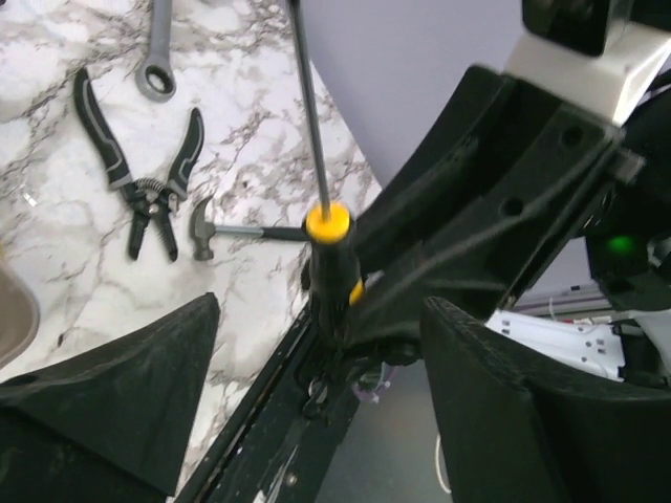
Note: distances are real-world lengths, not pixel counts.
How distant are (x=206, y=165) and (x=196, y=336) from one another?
13.32 inches

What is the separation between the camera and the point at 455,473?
0.11 meters

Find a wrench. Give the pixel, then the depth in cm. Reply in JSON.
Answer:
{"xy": [157, 58], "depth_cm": 39.6}

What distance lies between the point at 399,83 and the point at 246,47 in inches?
9.15

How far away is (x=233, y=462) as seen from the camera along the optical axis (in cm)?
38.7

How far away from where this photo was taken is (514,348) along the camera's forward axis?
94 millimetres

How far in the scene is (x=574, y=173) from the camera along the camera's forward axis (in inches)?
6.02

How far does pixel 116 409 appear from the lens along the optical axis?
0.08 metres

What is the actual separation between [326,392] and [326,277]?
37.8cm

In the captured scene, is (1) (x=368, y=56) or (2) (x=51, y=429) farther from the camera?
(1) (x=368, y=56)

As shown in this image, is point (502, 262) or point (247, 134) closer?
point (502, 262)

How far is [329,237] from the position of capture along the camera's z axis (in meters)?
0.13

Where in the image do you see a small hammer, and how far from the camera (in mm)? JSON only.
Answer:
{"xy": [207, 236], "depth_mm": 395}

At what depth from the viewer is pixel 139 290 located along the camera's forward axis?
1.144 ft

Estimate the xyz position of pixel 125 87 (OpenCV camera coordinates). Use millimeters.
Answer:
(-196, -155, 374)

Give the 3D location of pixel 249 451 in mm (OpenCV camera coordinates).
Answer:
(-88, 192, 402)

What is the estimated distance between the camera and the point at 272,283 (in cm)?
46.8

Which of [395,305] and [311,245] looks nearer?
[311,245]

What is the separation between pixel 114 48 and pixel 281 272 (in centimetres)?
27.5
